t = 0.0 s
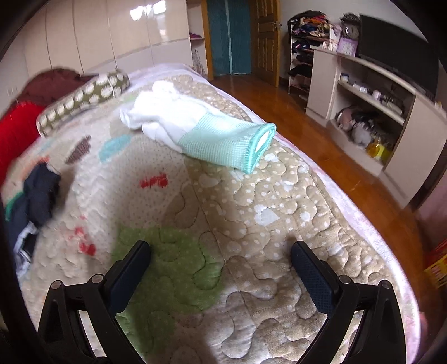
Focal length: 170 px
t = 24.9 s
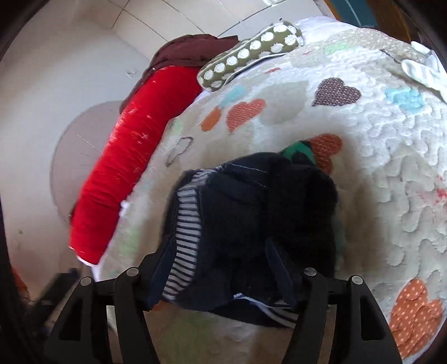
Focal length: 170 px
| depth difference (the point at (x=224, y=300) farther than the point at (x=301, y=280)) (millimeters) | 44 |
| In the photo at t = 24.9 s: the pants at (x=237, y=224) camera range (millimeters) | 118 |
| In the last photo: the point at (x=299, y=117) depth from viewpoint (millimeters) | 196 |
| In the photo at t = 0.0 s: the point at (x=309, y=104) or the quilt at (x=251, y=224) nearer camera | quilt at (x=251, y=224) |
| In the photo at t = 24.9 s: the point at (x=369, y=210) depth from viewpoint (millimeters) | 94 |
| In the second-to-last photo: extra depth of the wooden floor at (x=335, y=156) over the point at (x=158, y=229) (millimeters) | 866 |
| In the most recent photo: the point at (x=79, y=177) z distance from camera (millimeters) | 1098 |
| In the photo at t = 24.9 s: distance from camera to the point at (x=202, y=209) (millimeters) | 137 |
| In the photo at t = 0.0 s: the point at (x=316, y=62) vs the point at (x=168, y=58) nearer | point at (x=316, y=62) |
